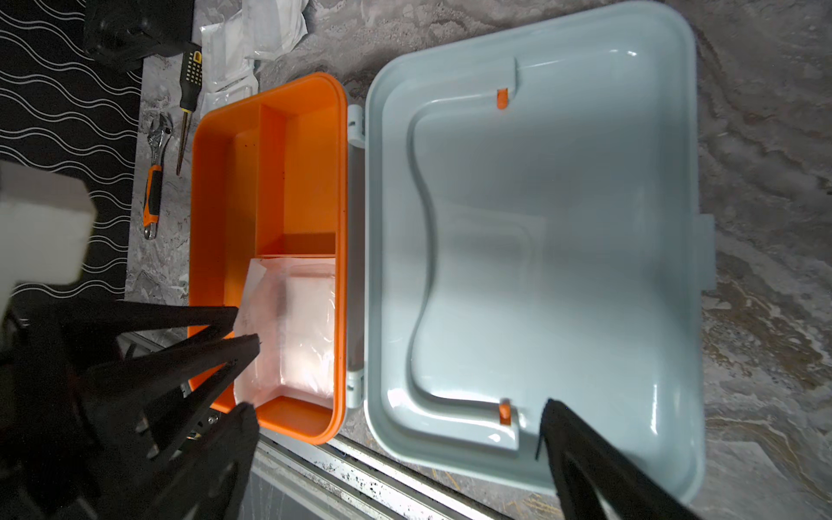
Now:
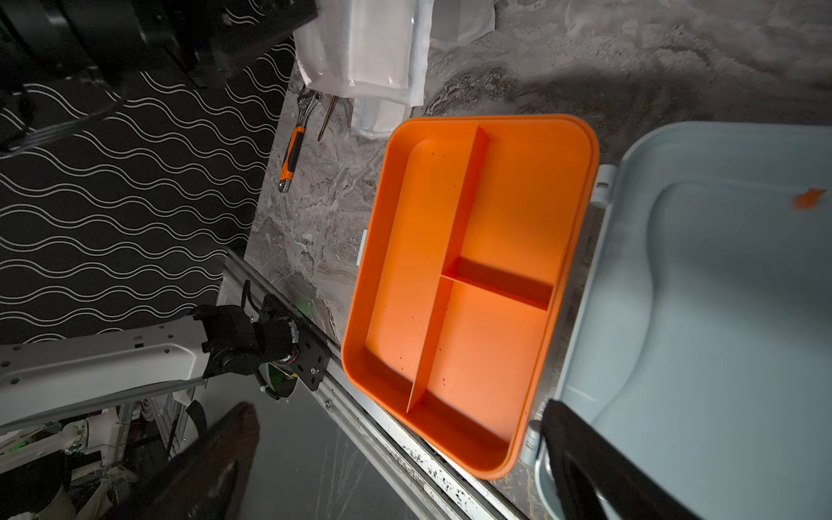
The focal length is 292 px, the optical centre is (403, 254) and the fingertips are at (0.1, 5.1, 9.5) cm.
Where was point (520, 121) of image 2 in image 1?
[289, 89]
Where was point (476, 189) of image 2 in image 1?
[283, 167]
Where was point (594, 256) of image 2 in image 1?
[366, 192]
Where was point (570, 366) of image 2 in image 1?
[374, 304]
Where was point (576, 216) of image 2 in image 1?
[340, 157]
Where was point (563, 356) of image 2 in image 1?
[363, 293]
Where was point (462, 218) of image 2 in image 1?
[272, 197]
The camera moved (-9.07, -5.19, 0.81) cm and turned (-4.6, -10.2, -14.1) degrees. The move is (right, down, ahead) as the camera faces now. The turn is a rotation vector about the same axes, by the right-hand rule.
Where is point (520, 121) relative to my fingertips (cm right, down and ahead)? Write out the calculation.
Same point in image 1: (289, 89)
Lens distortion: small
Corrected for the turn = (289, 89) rotated by (4.6, 10.2, 14.1) degrees = (387, 47)
Shift in x = 387 - 520 = -133 px
Pixels from centre = 387 - 403 = -16 px
Depth = (focal length × move right - pixels from centre × move ahead) / shift = (292 × (-9.07) - (-16) × 0.81) / (-133) = (-2648.44 - (-12.96)) / (-133) = -2635.48 / (-133) = 19.8 cm
Right of the camera ≈ 8.0 cm
Down from the camera ≈ -8.4 cm
Offset = (right, down, depth) - fingertips = (8.0, -8.4, 19.8) - (0.1, 5.1, 9.5) = (7.9, -13.5, 10.3) cm
Is that point where the fingertips would close? no
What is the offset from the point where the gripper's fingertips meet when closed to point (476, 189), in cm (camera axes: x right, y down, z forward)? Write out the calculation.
Same point in image 1: (283, 167)
Lens distortion: small
Corrected for the turn = (283, 167) rotated by (4.6, 10.2, 14.1) degrees = (364, 126)
Shift in x = 364 - 476 = -112 px
Pixels from centre = 364 - 403 = -39 px
Depth = (focal length × move right - pixels from centre × move ahead) / shift = (292 × (-9.07) - (-39) × 0.81) / (-112) = (-2648.44 - (-31.59)) / (-112) = -2616.85 / (-112) = 23.4 cm
Right of the camera ≈ 5.9 cm
Down from the camera ≈ -4.9 cm
Offset = (right, down, depth) - fingertips = (5.9, -4.9, 23.4) - (0.1, 5.1, 9.5) = (5.8, -10.0, 13.9) cm
Is that point where the fingertips would close? no
